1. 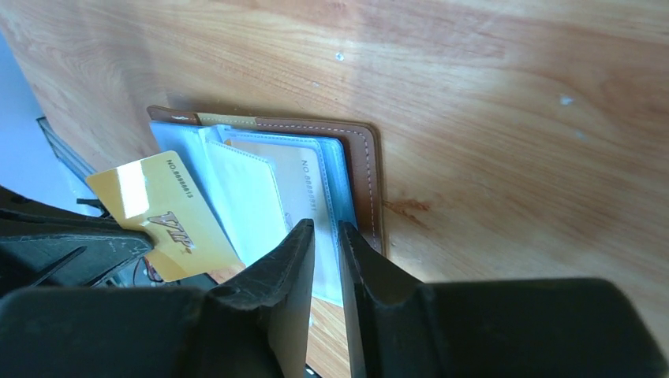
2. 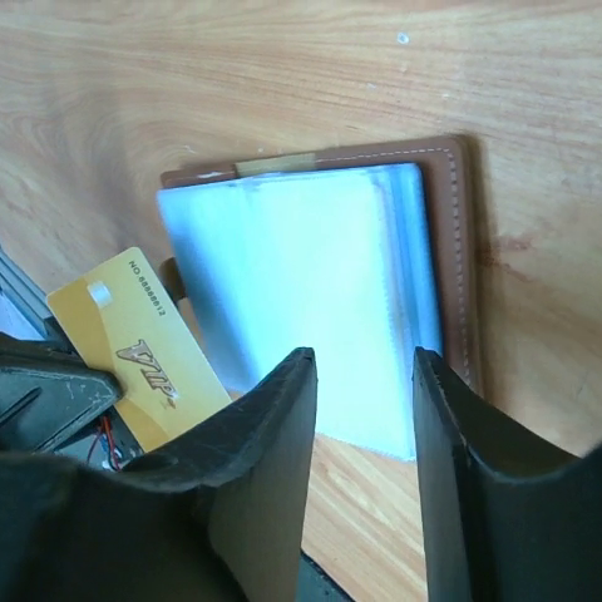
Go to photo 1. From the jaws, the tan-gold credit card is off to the left as seen in the photo.
